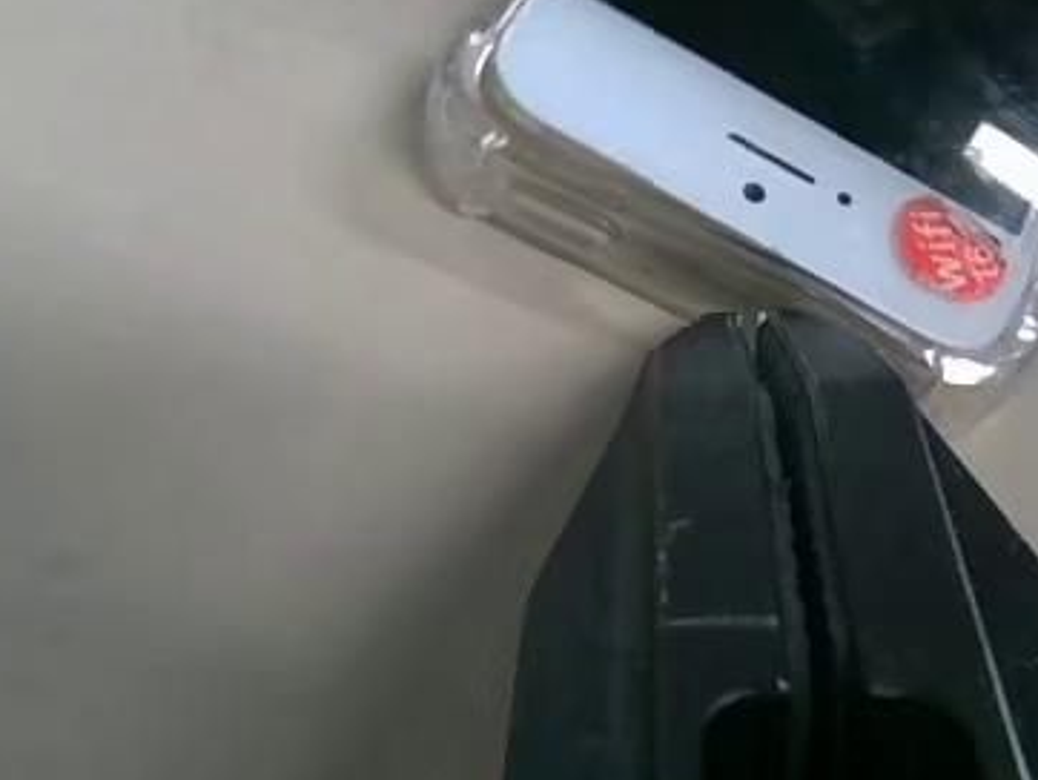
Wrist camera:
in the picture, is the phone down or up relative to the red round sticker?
Up

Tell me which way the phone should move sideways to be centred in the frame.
Left

